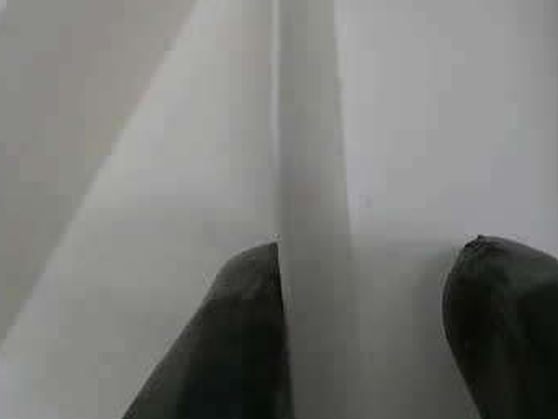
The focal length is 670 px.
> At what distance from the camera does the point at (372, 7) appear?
13.1 cm.
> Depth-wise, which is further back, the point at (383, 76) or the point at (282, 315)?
The point at (383, 76).
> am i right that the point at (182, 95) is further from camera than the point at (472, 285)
Yep.
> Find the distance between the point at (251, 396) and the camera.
6.6 cm.
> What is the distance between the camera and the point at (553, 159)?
10.8 cm.
